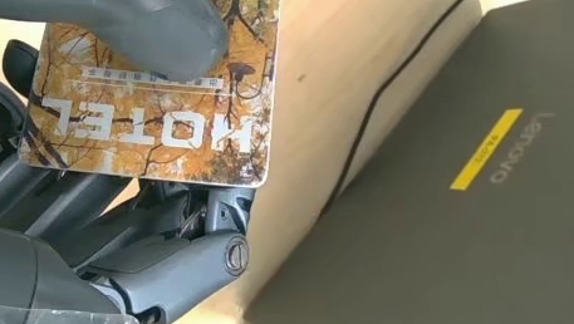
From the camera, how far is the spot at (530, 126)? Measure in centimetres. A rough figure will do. roughly 37 cm
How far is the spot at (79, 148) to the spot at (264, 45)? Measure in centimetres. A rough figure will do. roughly 5 cm
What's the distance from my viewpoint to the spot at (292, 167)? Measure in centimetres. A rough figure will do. roughly 40 cm
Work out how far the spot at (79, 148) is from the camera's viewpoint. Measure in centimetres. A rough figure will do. roughly 12 cm
